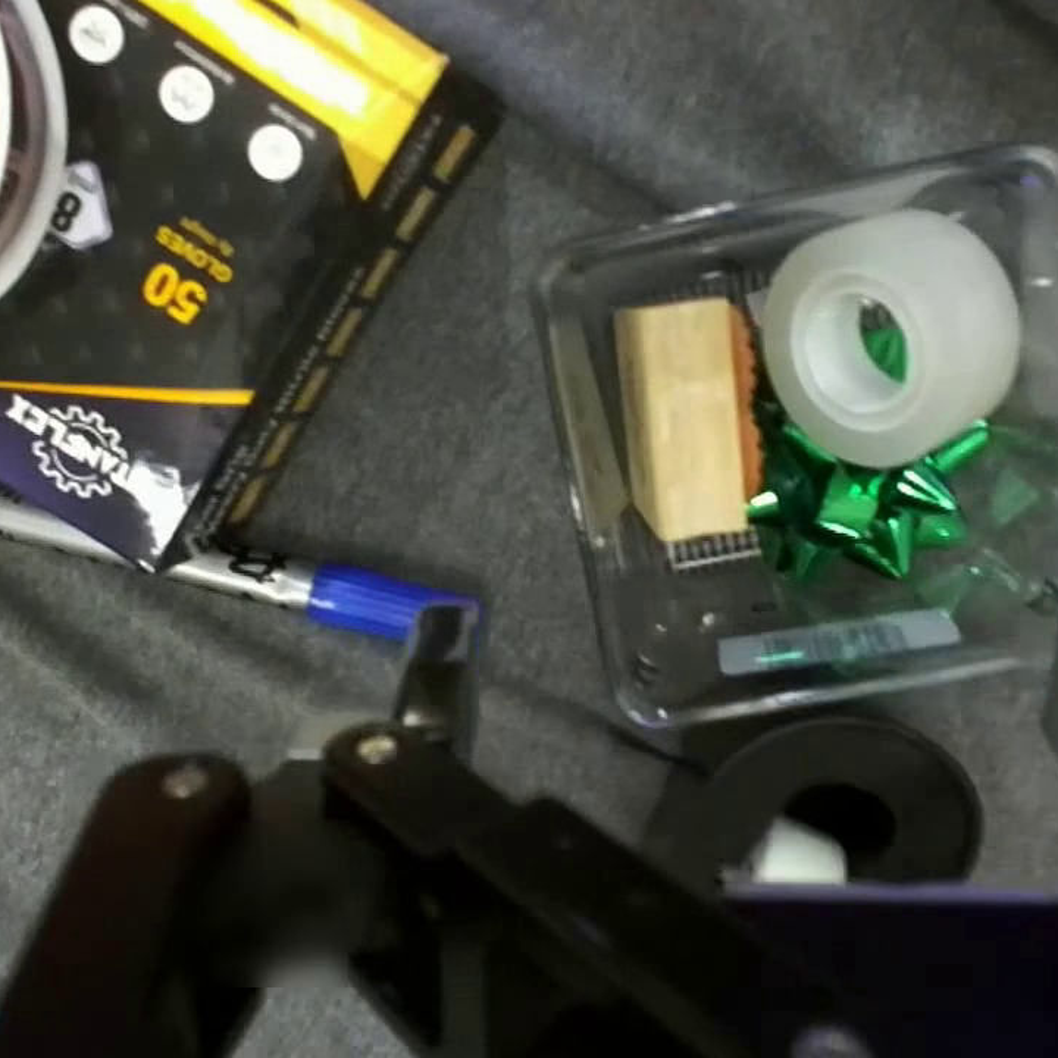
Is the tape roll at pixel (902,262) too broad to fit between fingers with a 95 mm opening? no
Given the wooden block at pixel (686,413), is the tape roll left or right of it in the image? right
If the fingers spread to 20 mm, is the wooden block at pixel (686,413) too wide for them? yes
